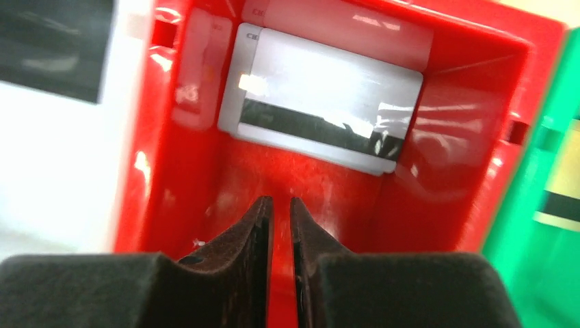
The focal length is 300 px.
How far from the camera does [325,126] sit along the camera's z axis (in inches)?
6.08

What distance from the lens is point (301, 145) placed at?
0.156 metres

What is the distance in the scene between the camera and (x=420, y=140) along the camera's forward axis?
14.3cm

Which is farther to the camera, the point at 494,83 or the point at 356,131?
the point at 356,131

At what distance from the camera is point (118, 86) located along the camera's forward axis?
86 millimetres

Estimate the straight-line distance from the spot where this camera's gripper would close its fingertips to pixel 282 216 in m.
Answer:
0.026

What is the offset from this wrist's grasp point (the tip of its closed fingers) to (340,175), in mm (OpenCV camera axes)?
(33, -13, 22)

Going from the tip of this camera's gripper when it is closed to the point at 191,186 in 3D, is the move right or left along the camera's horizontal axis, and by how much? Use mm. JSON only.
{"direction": "left", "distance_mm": 38}

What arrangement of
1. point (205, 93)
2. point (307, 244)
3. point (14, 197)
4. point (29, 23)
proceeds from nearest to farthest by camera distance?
point (307, 244), point (205, 93), point (29, 23), point (14, 197)

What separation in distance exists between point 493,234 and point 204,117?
0.385 ft

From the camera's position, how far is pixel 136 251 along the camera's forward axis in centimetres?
9.4

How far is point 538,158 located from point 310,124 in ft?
0.307

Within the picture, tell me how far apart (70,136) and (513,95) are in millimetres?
206

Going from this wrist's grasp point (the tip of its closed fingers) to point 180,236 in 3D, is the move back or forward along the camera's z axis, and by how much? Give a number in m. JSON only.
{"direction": "back", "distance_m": 0.018}

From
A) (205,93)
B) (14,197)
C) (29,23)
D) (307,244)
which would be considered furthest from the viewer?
(14,197)

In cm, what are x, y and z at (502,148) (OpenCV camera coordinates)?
(6.9, -0.6, 9.6)

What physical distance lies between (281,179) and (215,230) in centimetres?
4.9

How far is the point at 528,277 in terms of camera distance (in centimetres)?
18.7

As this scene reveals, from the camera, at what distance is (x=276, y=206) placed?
172 millimetres

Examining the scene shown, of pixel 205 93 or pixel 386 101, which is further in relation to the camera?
pixel 386 101

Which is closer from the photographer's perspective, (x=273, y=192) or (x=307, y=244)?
(x=307, y=244)

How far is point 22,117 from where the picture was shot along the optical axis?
0.160 m

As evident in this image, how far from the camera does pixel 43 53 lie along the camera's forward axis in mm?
149

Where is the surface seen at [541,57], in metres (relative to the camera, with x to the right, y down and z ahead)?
(0.077, -0.033, 0.090)

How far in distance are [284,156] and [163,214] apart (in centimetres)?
7.8

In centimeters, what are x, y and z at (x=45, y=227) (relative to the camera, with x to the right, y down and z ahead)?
(-14.4, 3.6, 17.2)

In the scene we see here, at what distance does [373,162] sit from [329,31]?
0.071 m
